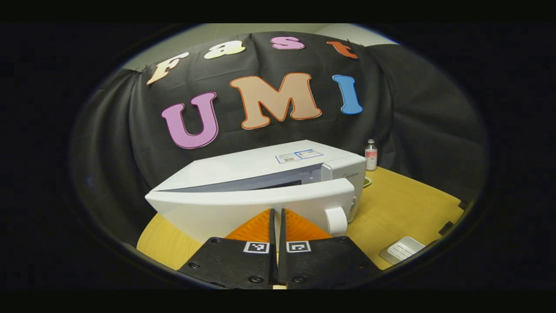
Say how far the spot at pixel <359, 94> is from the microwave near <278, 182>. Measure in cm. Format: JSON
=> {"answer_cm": 72.1}
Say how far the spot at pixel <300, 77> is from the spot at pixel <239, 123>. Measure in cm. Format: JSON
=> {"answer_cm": 36.3}
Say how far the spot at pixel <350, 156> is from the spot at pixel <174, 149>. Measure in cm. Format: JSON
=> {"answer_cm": 69.9}
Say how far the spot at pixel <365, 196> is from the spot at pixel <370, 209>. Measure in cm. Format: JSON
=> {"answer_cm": 7.6}
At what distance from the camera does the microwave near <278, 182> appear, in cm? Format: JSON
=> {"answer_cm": 21.4}
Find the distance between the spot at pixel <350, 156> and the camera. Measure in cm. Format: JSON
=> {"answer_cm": 22.0}
